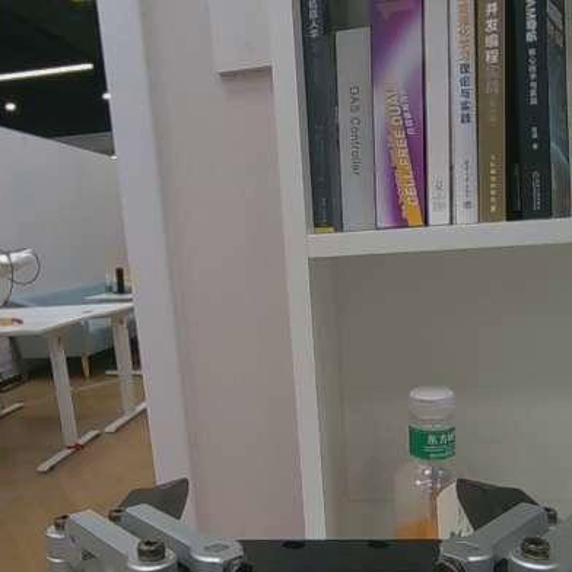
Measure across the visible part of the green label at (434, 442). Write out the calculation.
Real size ≈ 3.7 cm
Opposite edges: (410, 442), (454, 442)
Size in pixels = 454 - 410 = 44 px
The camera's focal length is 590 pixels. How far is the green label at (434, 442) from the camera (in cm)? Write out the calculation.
Depth = focal length × real size / size in pixels = 590 × 3.7 / 44 = 49.6 cm
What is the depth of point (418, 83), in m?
0.479
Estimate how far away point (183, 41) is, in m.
0.679
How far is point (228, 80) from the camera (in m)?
0.681
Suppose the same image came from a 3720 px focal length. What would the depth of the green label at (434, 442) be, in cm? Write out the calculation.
Depth = focal length × real size / size in pixels = 3720 × 3.7 / 44 = 312.8 cm
